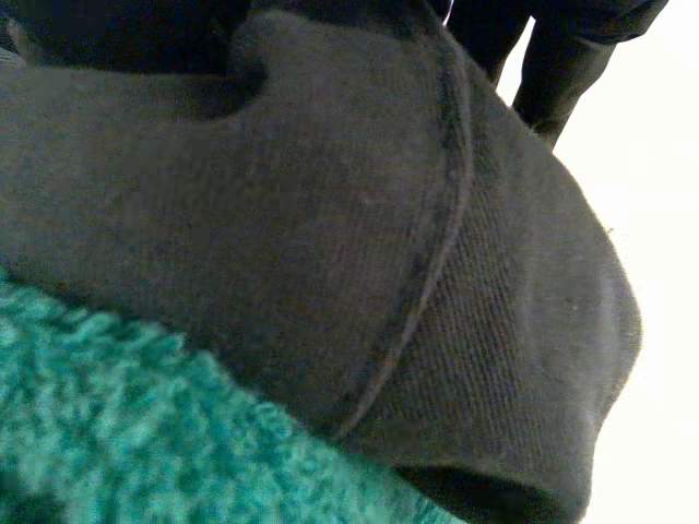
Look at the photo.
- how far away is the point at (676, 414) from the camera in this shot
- 0.441 meters.
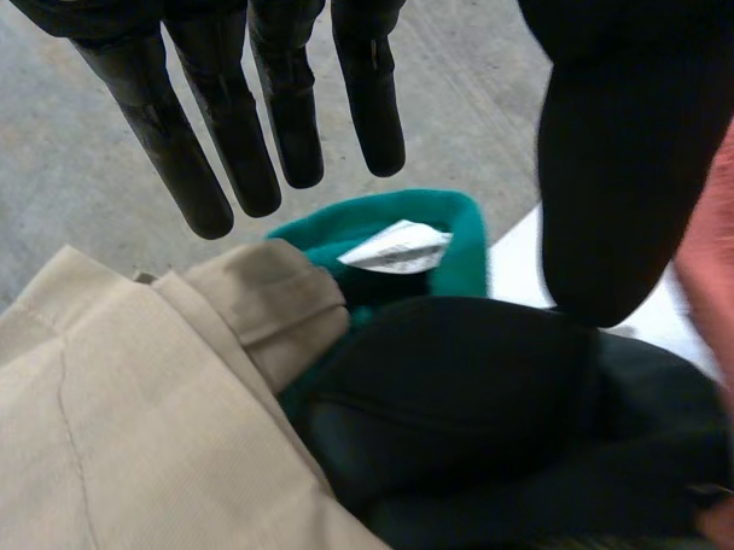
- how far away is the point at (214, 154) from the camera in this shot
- 0.490 meters.
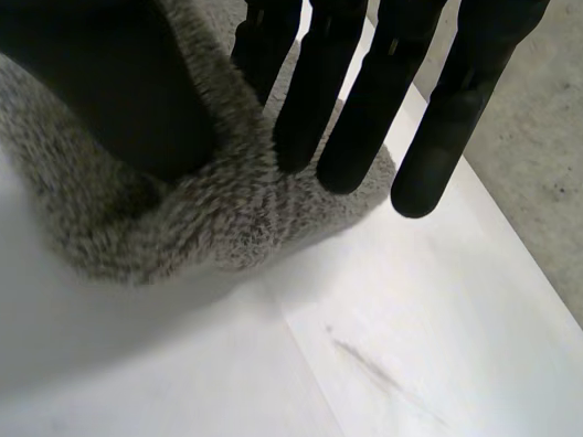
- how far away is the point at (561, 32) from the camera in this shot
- 0.566 meters.
